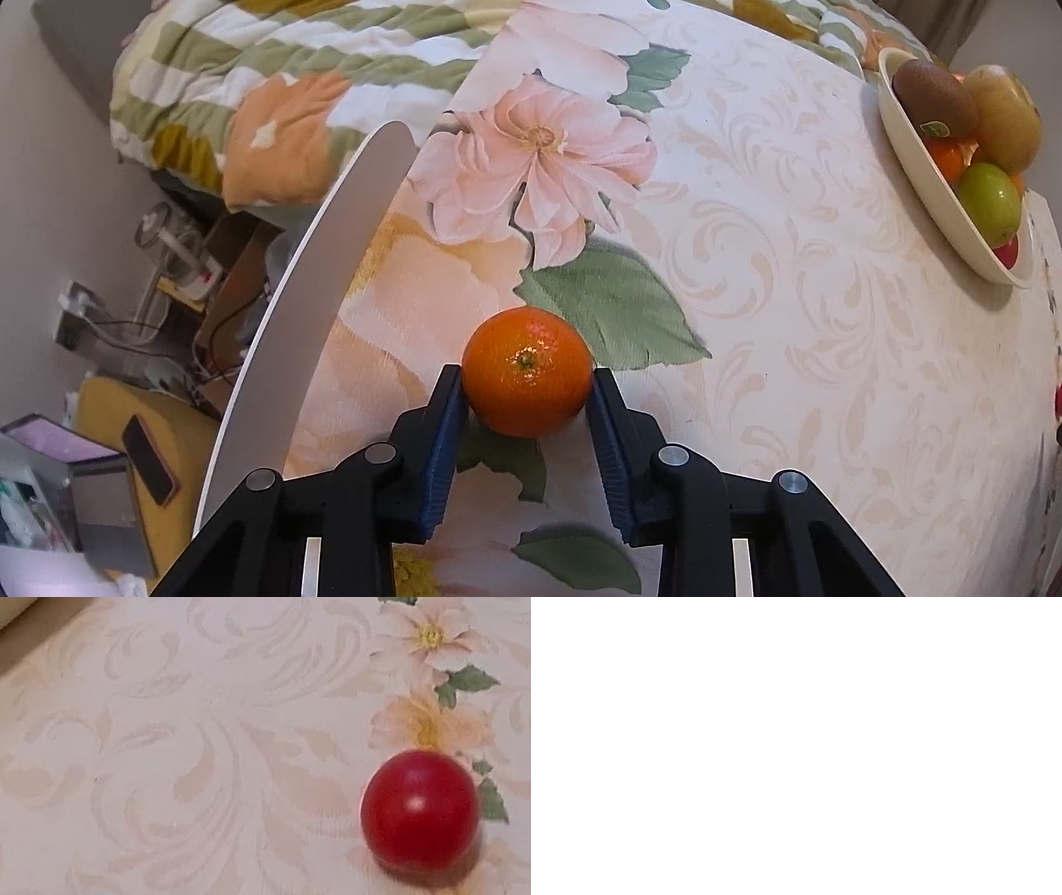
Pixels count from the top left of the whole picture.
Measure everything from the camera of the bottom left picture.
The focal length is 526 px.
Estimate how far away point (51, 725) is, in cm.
17.3
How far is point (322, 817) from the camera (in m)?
0.152
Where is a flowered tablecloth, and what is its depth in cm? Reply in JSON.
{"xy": [202, 727], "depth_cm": 16.9}
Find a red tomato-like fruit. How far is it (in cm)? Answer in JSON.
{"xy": [420, 811], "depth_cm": 12.7}
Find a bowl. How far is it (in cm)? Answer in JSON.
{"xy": [5, 608], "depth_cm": 17.9}
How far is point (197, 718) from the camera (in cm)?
17.1
